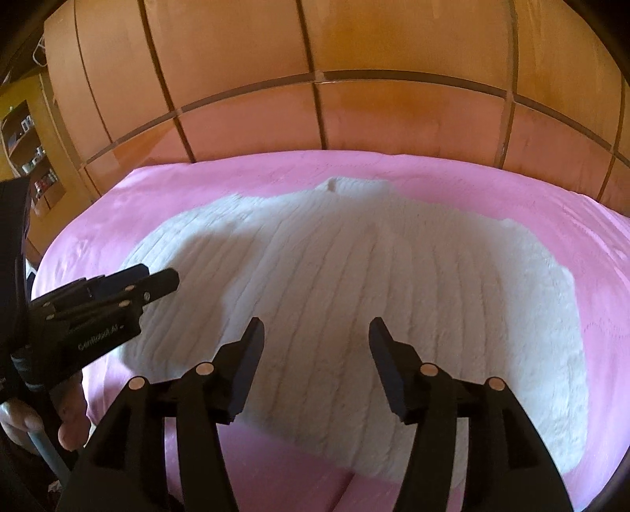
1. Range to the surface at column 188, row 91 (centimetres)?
About 38.9 centimetres.
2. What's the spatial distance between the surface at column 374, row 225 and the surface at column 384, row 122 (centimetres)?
About 27.2 centimetres.
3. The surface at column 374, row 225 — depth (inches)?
About 9.0 inches.
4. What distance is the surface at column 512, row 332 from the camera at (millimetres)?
About 136 millimetres.
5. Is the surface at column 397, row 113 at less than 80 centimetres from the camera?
Yes.
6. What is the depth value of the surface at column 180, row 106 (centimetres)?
About 42.2 centimetres.
